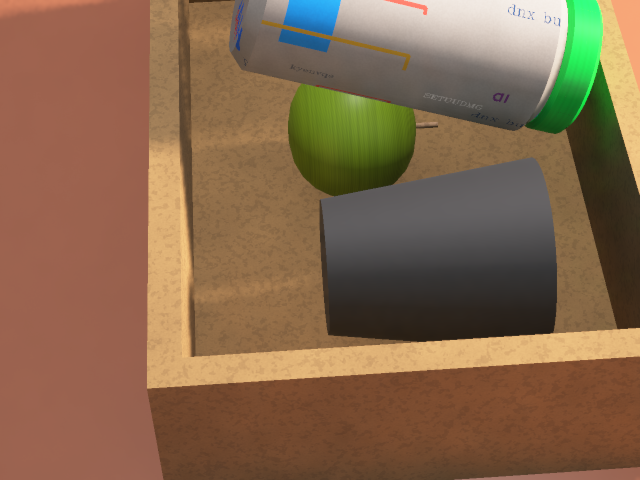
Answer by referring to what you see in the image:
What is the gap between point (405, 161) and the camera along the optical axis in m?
0.615

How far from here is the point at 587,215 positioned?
2.077 ft

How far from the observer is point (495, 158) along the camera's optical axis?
656mm

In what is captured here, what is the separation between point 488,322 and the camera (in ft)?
1.779

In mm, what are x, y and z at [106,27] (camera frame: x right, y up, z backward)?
(-109, 108, -723)

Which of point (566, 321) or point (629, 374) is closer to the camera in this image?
point (629, 374)

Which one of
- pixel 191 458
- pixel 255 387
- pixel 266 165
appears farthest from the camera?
pixel 266 165

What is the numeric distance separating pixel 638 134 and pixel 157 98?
0.194 m

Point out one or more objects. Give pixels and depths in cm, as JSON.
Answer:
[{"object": "jar", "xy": [433, 54], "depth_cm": 55.5}]

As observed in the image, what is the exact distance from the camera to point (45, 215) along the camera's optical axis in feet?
2.102

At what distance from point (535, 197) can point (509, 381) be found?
77 millimetres

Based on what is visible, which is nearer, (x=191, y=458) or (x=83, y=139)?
(x=191, y=458)

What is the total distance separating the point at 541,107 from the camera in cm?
57.6

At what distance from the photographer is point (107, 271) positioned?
619 millimetres

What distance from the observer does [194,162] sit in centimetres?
65.7

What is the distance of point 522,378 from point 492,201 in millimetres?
75

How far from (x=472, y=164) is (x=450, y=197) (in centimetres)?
11.4

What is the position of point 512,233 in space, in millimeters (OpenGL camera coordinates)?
(72, 2, -533)
